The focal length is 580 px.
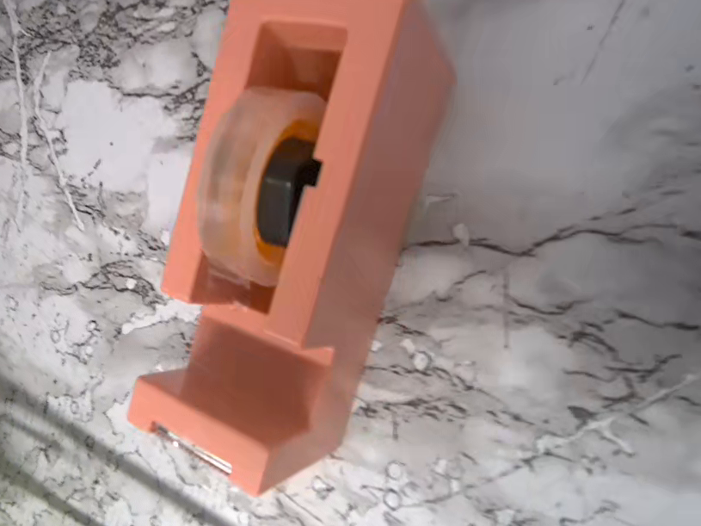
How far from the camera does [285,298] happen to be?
0.138 metres

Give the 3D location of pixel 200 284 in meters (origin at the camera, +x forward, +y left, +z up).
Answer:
(0.151, 0.041, -0.005)

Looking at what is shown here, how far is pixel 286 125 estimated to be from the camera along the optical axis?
0.458ft

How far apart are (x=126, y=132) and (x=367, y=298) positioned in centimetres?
12.9

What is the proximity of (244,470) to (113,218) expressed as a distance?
0.445 feet

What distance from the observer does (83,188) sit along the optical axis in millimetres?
236

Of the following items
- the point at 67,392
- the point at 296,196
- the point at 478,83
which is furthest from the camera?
the point at 67,392

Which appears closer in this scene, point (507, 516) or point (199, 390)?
point (199, 390)

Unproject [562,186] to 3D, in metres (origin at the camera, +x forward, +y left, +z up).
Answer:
(0.181, -0.054, 0.018)

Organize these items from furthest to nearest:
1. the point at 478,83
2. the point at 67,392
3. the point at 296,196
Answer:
the point at 67,392
the point at 478,83
the point at 296,196

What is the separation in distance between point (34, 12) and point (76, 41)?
0.033m

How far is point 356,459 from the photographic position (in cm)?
19.0

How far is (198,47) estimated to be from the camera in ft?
0.730

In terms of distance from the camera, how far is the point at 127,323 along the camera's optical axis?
223 mm

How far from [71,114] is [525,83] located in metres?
0.179

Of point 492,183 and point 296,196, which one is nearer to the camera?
point 296,196

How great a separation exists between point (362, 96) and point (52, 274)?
17.2cm

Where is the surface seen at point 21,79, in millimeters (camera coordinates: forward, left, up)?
(254, 158, 84)

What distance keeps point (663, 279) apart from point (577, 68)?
0.057m

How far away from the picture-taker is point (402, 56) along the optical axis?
0.144 metres

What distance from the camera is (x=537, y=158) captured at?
0.602 ft

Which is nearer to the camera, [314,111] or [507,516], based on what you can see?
[314,111]

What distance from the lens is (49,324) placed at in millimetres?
237
